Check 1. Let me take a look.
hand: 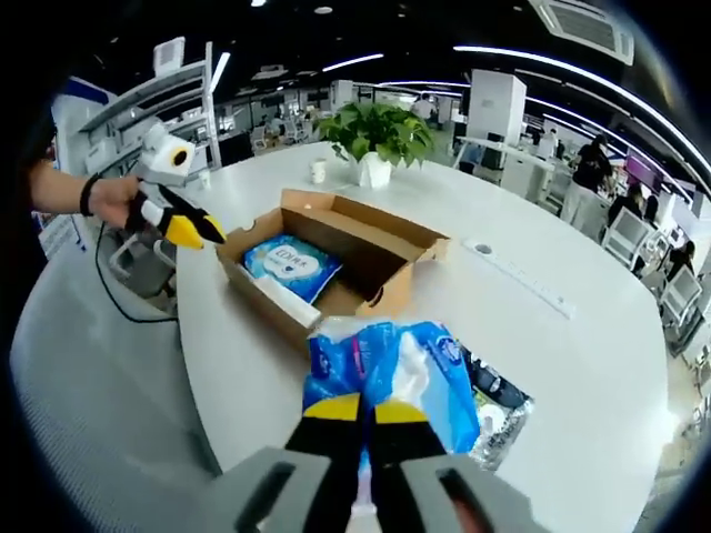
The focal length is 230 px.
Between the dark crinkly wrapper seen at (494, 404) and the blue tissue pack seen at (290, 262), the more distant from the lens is the blue tissue pack.
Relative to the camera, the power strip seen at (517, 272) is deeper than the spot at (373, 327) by 11.4 inches.
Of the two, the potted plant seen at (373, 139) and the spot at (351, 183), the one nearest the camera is the potted plant seen at (373, 139).
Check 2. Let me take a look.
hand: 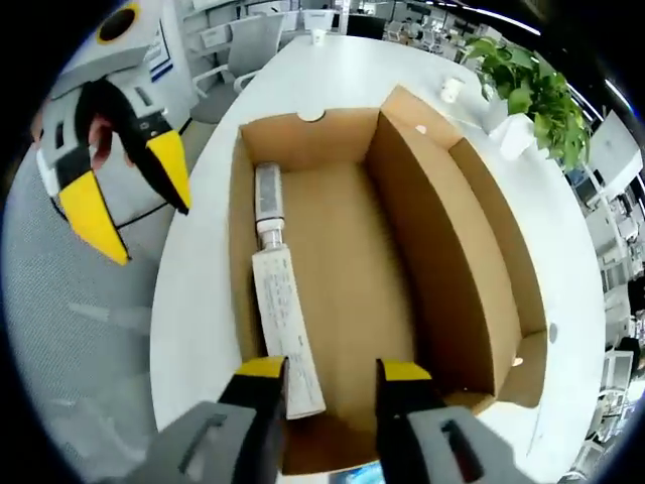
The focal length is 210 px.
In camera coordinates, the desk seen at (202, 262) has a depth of 8.1 inches.
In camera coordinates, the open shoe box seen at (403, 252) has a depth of 8.5 inches.
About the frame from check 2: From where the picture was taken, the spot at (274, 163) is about 8.8 inches away.
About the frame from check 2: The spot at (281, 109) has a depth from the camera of 12.4 inches.
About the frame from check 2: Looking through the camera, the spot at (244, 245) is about 6.1 inches away.
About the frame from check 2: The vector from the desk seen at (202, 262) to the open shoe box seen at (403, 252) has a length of 8.7 inches.
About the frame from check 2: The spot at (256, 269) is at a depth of 5.5 inches.
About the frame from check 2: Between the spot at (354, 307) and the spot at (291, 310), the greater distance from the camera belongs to the spot at (354, 307).
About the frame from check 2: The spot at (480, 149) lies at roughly 12.8 inches from the camera.
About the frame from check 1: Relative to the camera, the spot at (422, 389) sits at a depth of 4.3 inches.
